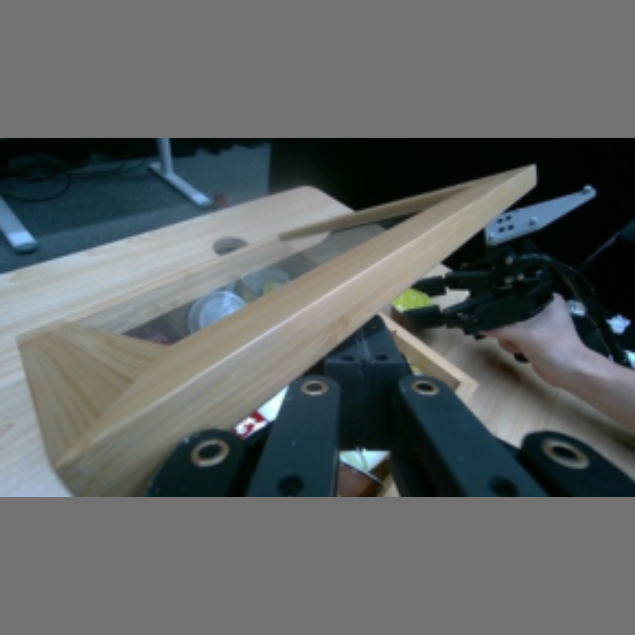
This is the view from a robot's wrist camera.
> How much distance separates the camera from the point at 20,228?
1.2 metres
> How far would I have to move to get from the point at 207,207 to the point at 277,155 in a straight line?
0.5 metres
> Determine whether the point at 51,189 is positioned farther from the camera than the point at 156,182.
no
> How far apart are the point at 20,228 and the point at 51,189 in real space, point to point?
0.4 metres
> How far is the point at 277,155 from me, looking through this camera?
1.4 metres
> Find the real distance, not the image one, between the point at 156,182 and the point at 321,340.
2.0 metres
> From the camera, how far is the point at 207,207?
1.7 metres
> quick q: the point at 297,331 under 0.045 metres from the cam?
no
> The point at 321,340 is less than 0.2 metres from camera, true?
yes
